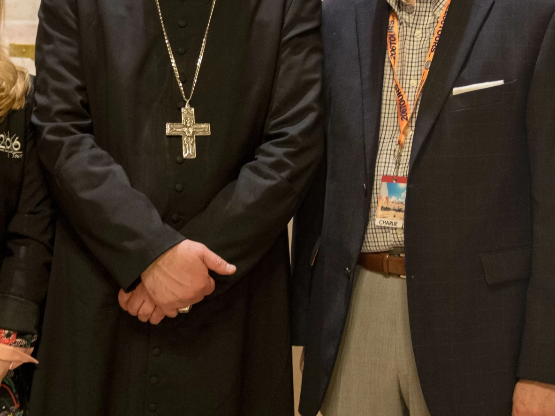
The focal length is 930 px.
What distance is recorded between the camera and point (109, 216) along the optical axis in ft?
6.16

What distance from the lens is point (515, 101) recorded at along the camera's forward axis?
2015 millimetres

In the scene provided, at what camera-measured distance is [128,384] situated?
2044mm

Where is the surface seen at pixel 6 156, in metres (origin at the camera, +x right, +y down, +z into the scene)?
(-0.60, -0.11, 2.02)

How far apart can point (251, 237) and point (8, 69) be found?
2.22ft

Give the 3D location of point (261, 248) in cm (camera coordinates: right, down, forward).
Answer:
(-4, 8, 200)

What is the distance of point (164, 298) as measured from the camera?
1.91 metres

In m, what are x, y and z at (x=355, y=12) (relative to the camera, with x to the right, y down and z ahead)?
(0.18, -0.46, 2.21)

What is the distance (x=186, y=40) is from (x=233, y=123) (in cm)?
22

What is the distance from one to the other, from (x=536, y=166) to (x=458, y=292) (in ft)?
1.00

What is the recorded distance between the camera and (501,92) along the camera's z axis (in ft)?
6.59

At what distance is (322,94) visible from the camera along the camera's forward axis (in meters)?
2.16

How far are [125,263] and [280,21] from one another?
68 centimetres

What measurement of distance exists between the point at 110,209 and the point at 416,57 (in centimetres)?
76

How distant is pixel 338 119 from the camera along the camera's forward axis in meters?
2.14

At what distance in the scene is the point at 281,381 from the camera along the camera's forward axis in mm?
2130

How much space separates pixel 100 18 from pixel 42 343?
742 mm

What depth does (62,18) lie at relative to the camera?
204 centimetres
